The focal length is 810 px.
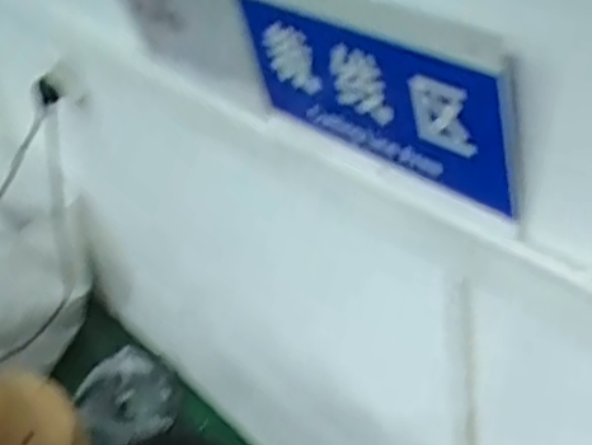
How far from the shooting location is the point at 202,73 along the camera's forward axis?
1.13 metres

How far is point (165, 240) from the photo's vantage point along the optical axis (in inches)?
61.84

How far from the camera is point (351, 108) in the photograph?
871mm

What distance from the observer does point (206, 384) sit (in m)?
1.75

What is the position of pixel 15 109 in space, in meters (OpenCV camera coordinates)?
(-0.720, -0.290, 2.125)

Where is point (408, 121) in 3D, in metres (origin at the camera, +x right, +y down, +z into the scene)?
(0.112, -0.100, 0.803)

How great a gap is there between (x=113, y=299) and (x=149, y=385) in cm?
24.3

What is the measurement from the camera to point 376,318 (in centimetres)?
108.6

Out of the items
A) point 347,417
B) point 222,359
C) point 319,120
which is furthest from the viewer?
point 222,359

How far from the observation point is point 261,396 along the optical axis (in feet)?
5.05

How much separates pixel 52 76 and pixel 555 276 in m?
1.20

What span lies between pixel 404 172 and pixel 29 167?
1145 mm

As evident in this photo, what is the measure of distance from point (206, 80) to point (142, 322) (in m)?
0.89

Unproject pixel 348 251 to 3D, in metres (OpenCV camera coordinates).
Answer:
(0.069, 0.037, 1.061)

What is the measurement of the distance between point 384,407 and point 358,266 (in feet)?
0.83

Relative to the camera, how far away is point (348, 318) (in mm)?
1162

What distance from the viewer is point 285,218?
116.3 centimetres

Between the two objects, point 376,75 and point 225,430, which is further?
point 225,430

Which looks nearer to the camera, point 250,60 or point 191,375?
point 250,60

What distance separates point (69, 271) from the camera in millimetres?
1863

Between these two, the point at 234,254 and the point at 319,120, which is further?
the point at 234,254

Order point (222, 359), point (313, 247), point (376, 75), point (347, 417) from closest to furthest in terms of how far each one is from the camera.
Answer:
1. point (376, 75)
2. point (313, 247)
3. point (347, 417)
4. point (222, 359)

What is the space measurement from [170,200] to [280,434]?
48.5 centimetres
